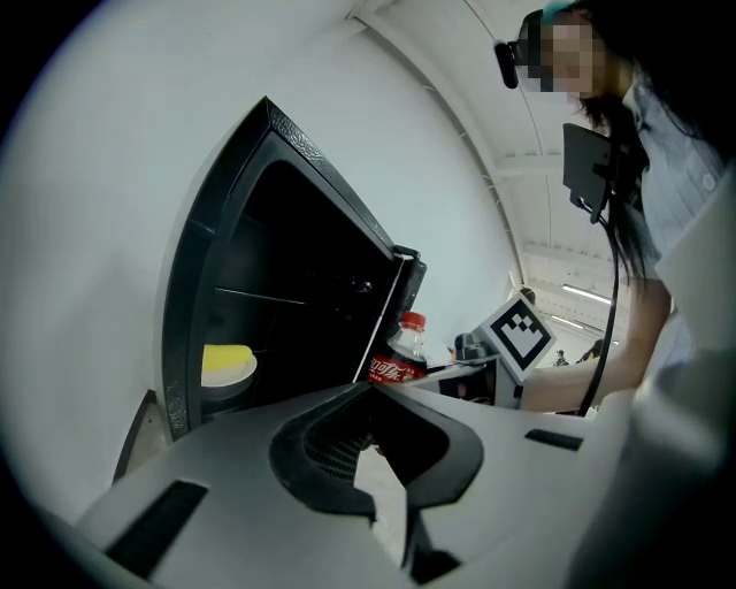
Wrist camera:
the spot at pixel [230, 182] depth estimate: 8.9 cm.
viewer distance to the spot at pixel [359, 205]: 21.1 cm.
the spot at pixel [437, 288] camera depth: 151.9 cm.
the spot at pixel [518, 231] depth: 219.2 cm.
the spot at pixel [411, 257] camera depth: 38.6 cm.
